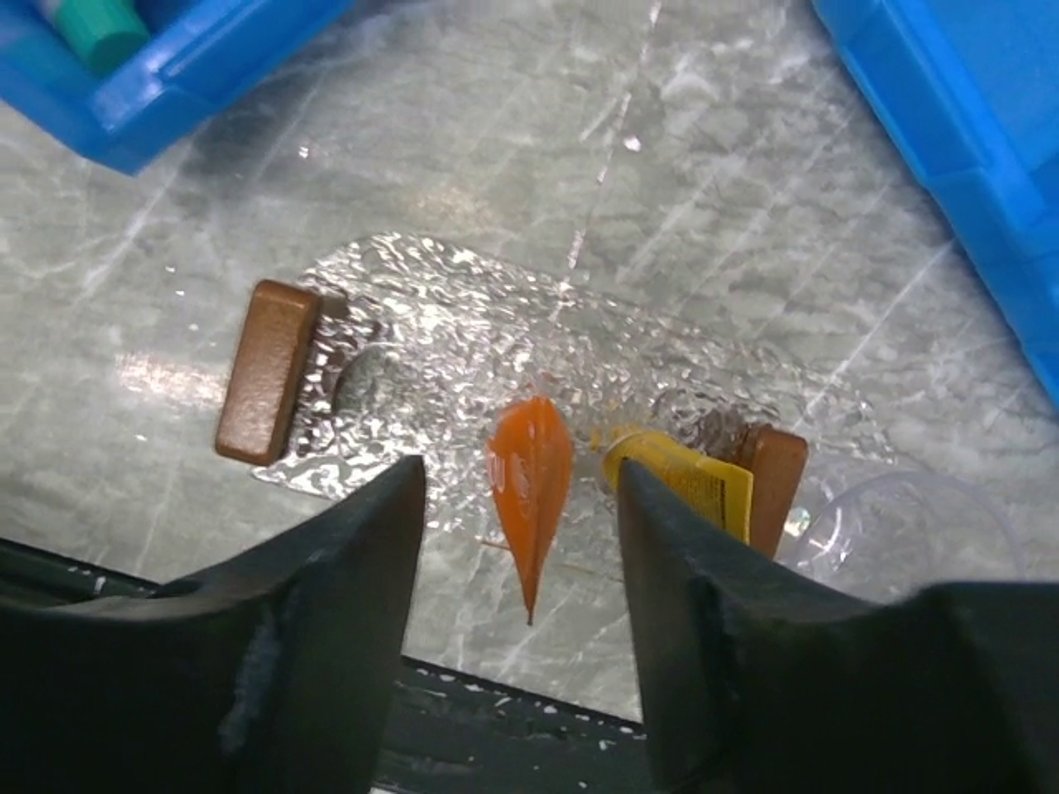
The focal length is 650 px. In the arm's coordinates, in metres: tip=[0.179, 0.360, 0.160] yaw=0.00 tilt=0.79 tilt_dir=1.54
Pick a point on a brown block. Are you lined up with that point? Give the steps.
Brown block: pixel (282, 315)
Going straight down, the gripper lands at: (518, 471)
Gap right in the image ≈ -0.076 m
Gap up in the image ≈ 0.039 m
Image right, in the arm's axes = (cos(yaw), sin(yaw)) = (cos(0.00), sin(0.00)) = (1.000, 0.000)
Image up, in the arm's axes = (-sin(yaw), cos(yaw)) = (0.000, 1.000)
Move = gap right × image right + gap up × image up = -0.076 × (1.000, 0.000) + 0.039 × (0.000, 1.000) = (-0.076, 0.039) m
Target = tip + move = (0.179, 0.360) + (-0.076, 0.039) = (0.103, 0.399) m
Length of the move = √((-0.076)² + 0.039²) = 0.085 m
Lined up (within 0.02 m)? 0.085 ≥ 0.02, so no
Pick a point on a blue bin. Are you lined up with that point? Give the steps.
Blue bin: pixel (210, 48)
Going straight down, the gripper lands at: (518, 471)
Gap right in the image ≈ -0.108 m
Gap up in the image ≈ 0.133 m
Image right, in the arm's axes = (cos(yaw), sin(yaw)) = (cos(0.00), sin(0.00)) = (1.000, 0.000)
Image up, in the arm's axes = (-sin(yaw), cos(yaw)) = (0.000, 1.000)
Move = gap right × image right + gap up × image up = -0.108 × (1.000, 0.000) + 0.133 × (0.000, 1.000) = (-0.108, 0.133) m
Target = tip + move = (0.179, 0.360) + (-0.108, 0.133) = (0.071, 0.493) m
Length of the move = √((-0.108)² + 0.133²) = 0.171 m
Lined up (within 0.02 m)? 0.171 ≥ 0.02, so no
